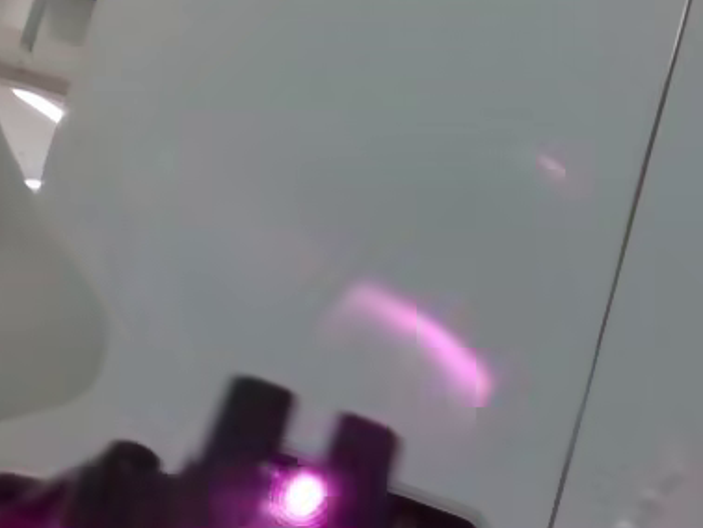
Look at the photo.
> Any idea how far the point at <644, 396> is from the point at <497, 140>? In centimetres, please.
~18.6 cm
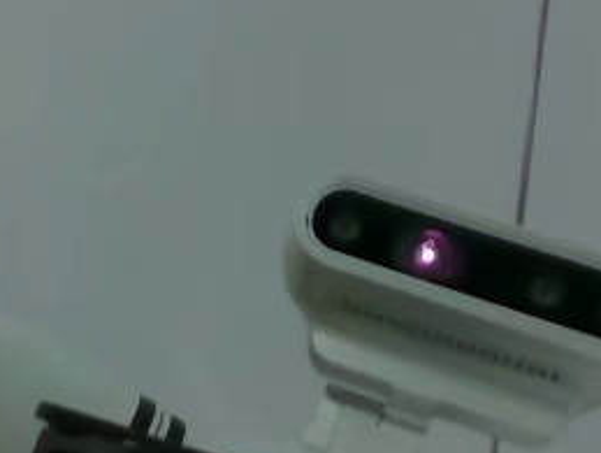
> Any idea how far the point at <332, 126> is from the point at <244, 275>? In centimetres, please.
~8.8 cm
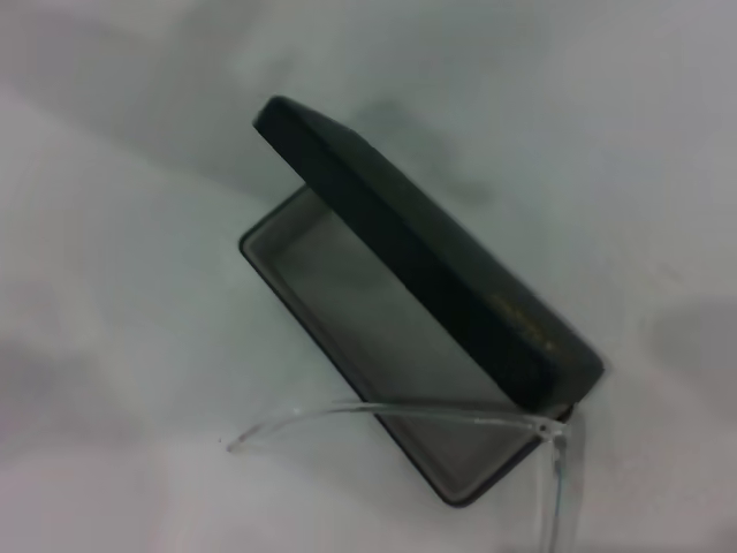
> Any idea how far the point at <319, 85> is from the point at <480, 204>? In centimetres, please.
~11.7 cm
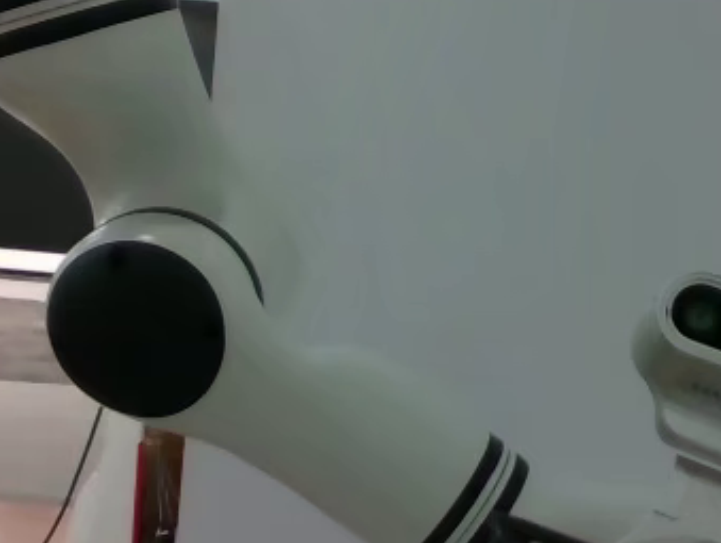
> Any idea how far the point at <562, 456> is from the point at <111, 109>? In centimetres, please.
~38.9 cm
